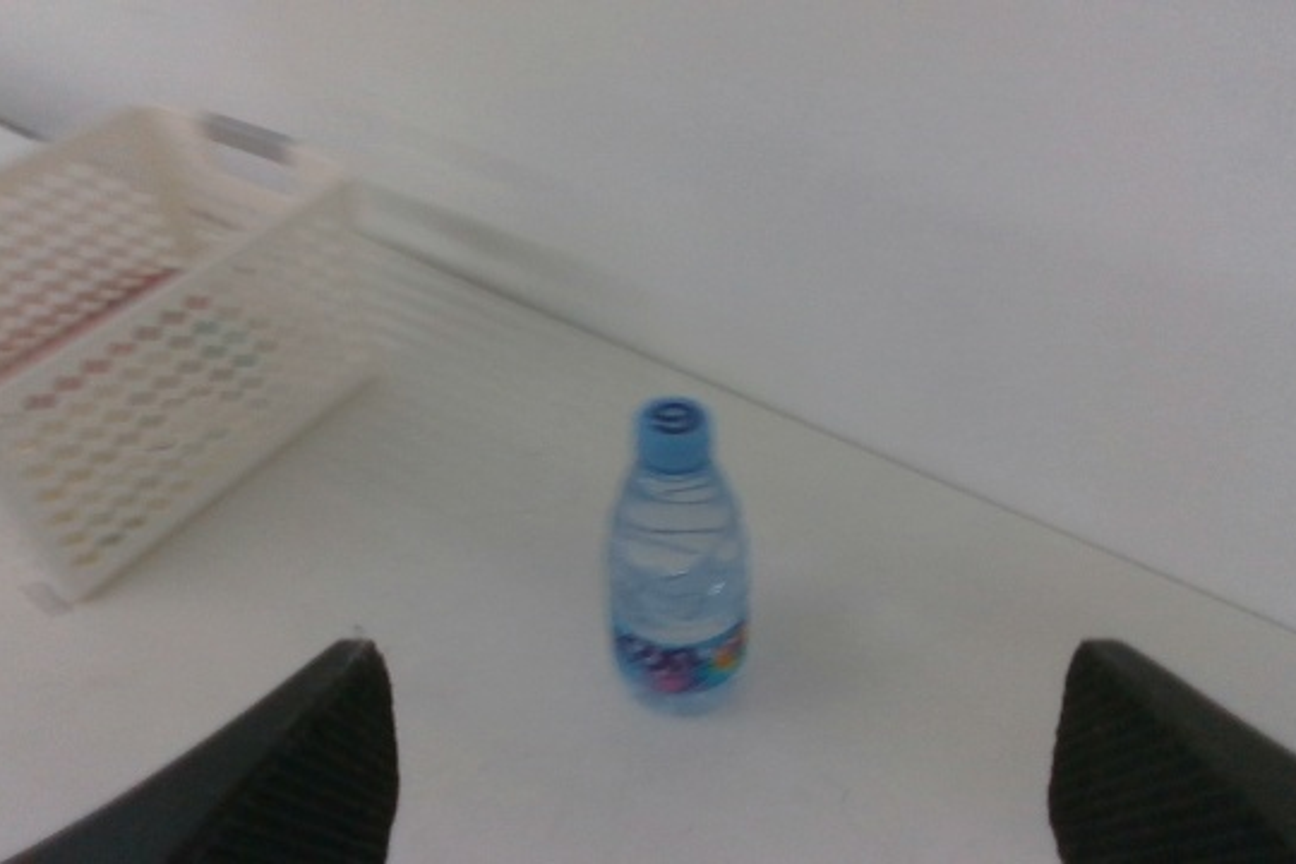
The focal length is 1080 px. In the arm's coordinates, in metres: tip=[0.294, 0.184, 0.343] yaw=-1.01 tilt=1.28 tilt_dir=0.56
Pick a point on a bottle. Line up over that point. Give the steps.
Bottle: pixel (678, 550)
Spot straight below the gripper: below the picture
Offset right in the picture ≈ -0.002 m
Offset up in the picture ≈ 0.252 m
Picture right, in the arm's axes = (cos(yaw), sin(yaw)) = (cos(-1.01), sin(-1.01)) = (0.532, -0.847)
Picture up, in the arm's axes = (-sin(yaw), cos(yaw)) = (0.847, 0.532)
Move = offset right × picture right + offset up × picture up = -0.002 × (0.532, -0.847) + 0.252 × (0.847, 0.532) = (0.212, 0.136) m
New position = tip + move = (0.294, 0.184) + (0.212, 0.136) = (0.506, 0.320) m
Length of the move = √(0.212² + 0.136²) = 0.252 m
Lined up already (within 0.02 m)? 0.252 ≥ 0.02, so no
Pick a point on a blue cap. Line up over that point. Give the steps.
Blue cap: pixel (673, 418)
Spot straight below the gripper: below the picture
Offset right in the picture ≈ -0.004 m
Offset up in the picture ≈ 0.262 m
Picture right, in the arm's axes = (cos(yaw), sin(yaw)) = (cos(-1.01), sin(-1.01)) = (0.532, -0.847)
Picture up, in the arm's axes = (-sin(yaw), cos(yaw)) = (0.847, 0.532)
Move = offset right × picture right + offset up × picture up = -0.004 × (0.532, -0.847) + 0.262 × (0.847, 0.532) = (0.220, 0.143) m
New position = tip + move = (0.294, 0.184) + (0.220, 0.143) = (0.514, 0.327) m
Length of the move = √(0.220² + 0.143²) = 0.262 m
Lined up already (within 0.02 m)? 0.262 ≥ 0.02, so no
